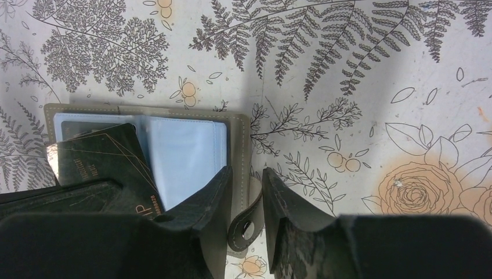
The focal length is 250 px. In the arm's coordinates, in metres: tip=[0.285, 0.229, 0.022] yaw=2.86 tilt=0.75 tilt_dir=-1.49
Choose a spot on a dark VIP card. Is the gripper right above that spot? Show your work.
Dark VIP card: pixel (101, 155)
Where the gripper would land: (255, 165)
Offset right in the image ≈ -0.099 m
Offset up in the image ≈ 0.007 m
Image right, in the arm's axes = (cos(yaw), sin(yaw)) = (cos(2.86), sin(2.86)) = (-0.961, 0.278)
Image up, in the arm's axes = (-sin(yaw), cos(yaw)) = (-0.278, -0.961)
Move = offset right × image right + offset up × image up = -0.099 × (-0.961, 0.278) + 0.007 × (-0.278, -0.961) = (0.093, -0.034) m
New position = tip + move = (0.285, 0.229) + (0.093, -0.034) = (0.378, 0.195) m
Distance to move = √(0.093² + (-0.034)²) = 0.099 m
Lined up (within 0.02 m)? 0.099 ≥ 0.02, so no
